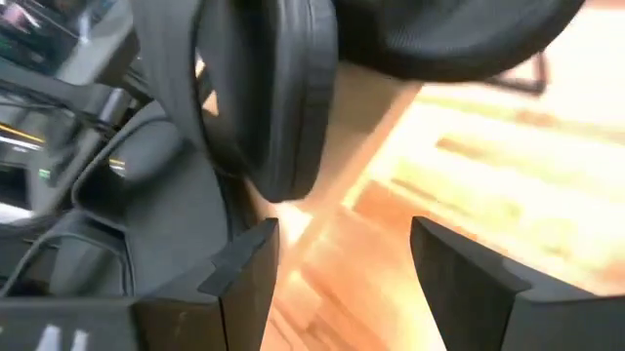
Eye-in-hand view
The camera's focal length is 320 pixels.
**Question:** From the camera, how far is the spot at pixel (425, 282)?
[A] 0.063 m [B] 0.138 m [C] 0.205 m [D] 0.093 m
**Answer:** [D] 0.093 m

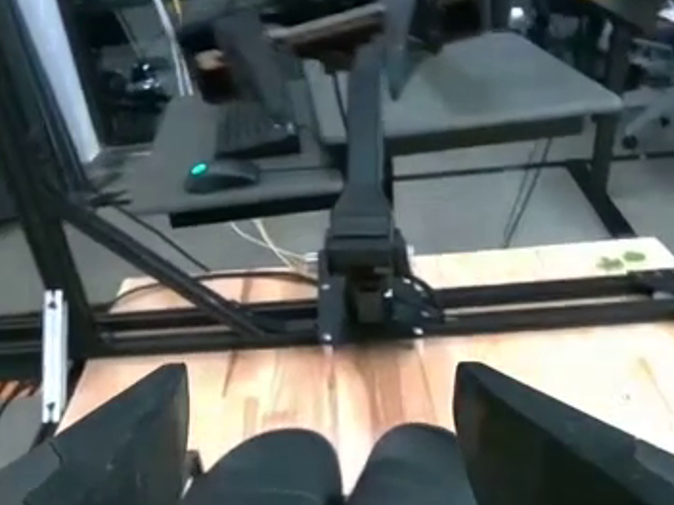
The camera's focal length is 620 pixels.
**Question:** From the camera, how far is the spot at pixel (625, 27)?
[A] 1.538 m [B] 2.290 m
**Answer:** [B] 2.290 m

